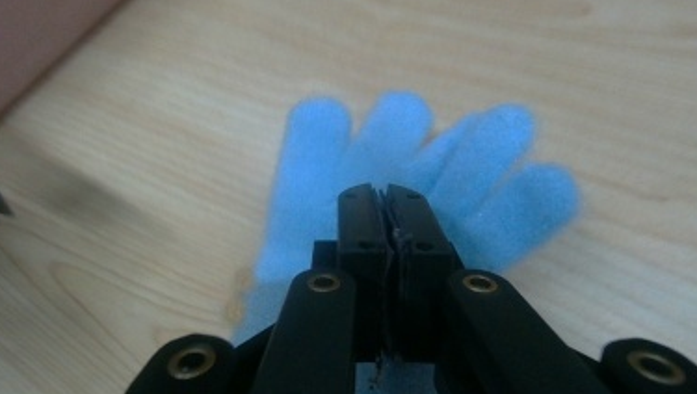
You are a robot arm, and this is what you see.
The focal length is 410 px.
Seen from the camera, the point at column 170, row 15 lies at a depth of 23.3 cm.
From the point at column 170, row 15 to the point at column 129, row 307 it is 17.0 cm.
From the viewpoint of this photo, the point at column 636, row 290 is 13.8 cm away.
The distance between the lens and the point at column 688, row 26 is 19.0 cm.
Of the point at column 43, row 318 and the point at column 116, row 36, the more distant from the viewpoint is the point at column 116, row 36.
